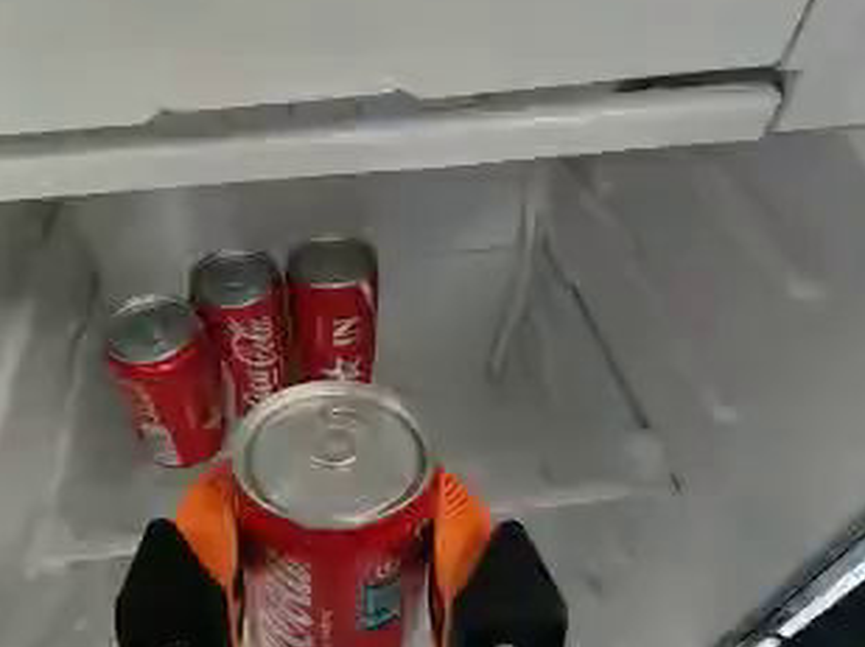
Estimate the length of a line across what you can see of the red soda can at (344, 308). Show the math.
Physical span ≈ 5.1 cm
Endpoints: (292, 308), (376, 308)
Span in pixels = 376 - 292 = 84 px
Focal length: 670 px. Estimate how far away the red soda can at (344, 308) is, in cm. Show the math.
Depth = focal length · physical span / span in pixels = 670 · 5.1 / 84 = 40.7 cm
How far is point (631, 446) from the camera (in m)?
0.43
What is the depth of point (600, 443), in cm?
48.4
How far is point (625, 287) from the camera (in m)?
0.44
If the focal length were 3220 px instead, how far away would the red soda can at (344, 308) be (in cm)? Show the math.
Depth = focal length · physical span / span in pixels = 3220 · 5.1 / 84 = 195.5 cm
